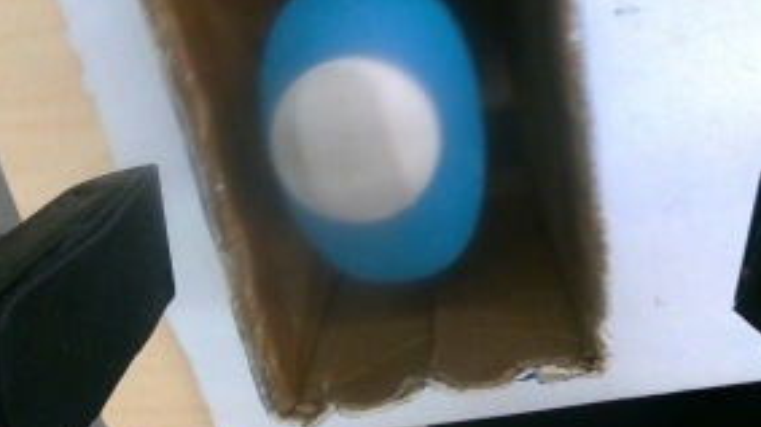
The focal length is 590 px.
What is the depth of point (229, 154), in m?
0.162
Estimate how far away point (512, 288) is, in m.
0.198
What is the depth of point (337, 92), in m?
0.108
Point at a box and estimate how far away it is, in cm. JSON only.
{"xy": [356, 331], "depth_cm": 20.2}
